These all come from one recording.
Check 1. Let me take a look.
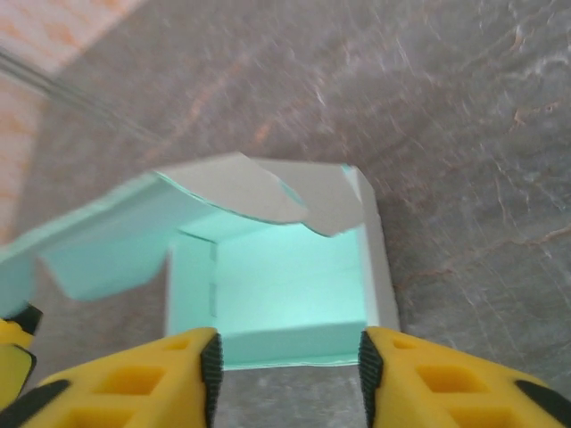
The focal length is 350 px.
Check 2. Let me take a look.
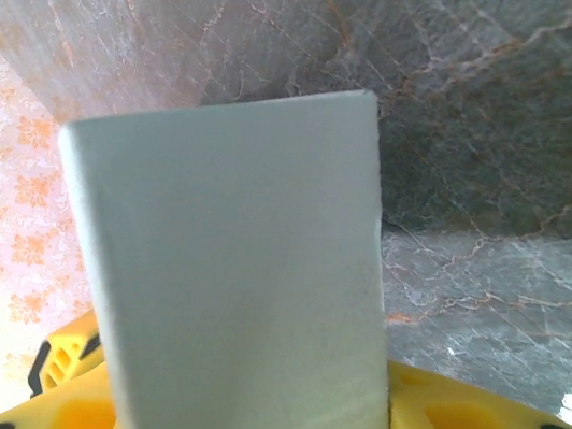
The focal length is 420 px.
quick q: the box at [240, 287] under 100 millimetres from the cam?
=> yes
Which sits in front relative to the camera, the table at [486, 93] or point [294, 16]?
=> the table at [486, 93]
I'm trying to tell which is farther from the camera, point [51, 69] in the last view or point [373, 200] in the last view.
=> point [51, 69] in the last view
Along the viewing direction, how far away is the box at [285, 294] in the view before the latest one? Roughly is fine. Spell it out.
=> two hundred forty-seven millimetres
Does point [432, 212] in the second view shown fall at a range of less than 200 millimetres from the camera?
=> yes
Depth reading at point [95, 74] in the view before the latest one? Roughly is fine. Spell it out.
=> five hundred seventy-seven millimetres
